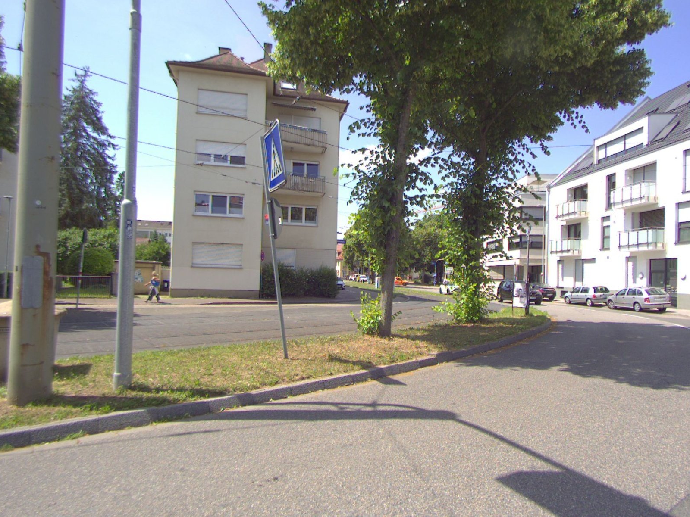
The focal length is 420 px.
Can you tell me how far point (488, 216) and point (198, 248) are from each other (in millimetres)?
18828

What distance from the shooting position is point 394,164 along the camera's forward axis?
348 inches

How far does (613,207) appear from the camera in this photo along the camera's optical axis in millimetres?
31674

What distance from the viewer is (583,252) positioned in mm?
34865

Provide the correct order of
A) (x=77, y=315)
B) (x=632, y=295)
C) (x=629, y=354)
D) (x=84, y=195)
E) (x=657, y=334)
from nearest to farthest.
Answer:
(x=629, y=354), (x=657, y=334), (x=77, y=315), (x=632, y=295), (x=84, y=195)

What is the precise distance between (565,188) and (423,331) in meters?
34.7

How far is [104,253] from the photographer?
1171 inches

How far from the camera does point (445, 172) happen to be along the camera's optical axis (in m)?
13.0

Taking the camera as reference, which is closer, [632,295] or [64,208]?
[632,295]

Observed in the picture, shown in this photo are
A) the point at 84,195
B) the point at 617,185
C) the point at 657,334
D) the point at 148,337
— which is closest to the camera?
the point at 148,337

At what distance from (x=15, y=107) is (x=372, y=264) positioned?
6.23 metres

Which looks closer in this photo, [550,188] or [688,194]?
[688,194]

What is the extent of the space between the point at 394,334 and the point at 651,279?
28543mm

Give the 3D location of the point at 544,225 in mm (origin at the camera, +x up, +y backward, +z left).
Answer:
(3082, -40747, -19333)

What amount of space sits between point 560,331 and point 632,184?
23.3 meters

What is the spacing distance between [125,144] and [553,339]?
30.3 feet

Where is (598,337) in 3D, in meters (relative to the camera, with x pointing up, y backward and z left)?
(-1.82, -9.99, -6.05)

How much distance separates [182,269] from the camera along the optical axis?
2562 cm

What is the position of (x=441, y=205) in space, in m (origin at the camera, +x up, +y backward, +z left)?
(1.59, -13.21, -3.01)

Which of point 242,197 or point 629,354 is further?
point 242,197

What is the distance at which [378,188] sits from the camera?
8854 mm

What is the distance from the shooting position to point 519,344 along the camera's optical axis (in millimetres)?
8629

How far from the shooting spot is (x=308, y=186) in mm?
28375
